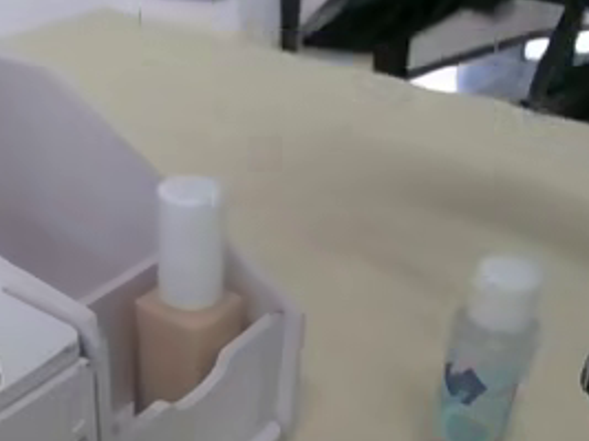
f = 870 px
Q: Say the depth of pixel <206, 274>. Answer in inches.
A: 12.7 inches
Q: Say the depth of pixel <142, 256>. Answer in inches.
A: 14.5 inches
Q: Say the depth of pixel <197, 179>. Answer in inches.
A: 12.4 inches
Q: Say the depth of pixel <270, 389>. Answer in inches.
A: 13.8 inches
Q: Say the depth of pixel <234, 382>. Answer in inches.
A: 12.6 inches
Q: Say the depth of pixel <43, 382>. Answer in inches.
A: 8.6 inches
Q: Judging from the image, how far is pixel <234, 382> from pixel <142, 256>? Answer in inches.
A: 3.1 inches
Q: Estimate the distance from the camera to pixel <193, 329>. Answer in inches.
A: 12.5 inches
